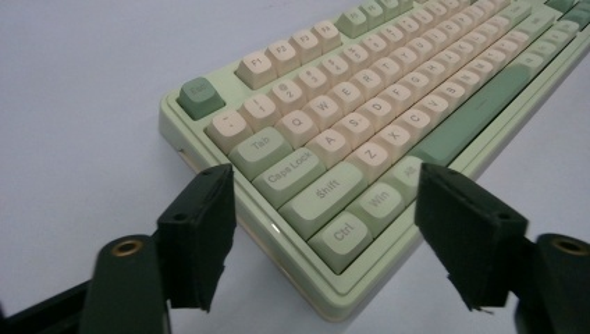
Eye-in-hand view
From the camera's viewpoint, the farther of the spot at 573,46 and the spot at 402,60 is the spot at 573,46.
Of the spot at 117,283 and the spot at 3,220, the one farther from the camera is the spot at 3,220.
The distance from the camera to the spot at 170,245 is 6.8 cm.
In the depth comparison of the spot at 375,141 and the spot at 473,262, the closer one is the spot at 473,262.
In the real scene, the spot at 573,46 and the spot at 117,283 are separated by 31.9 cm, point to point.
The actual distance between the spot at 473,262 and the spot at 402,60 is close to 15.5 cm.
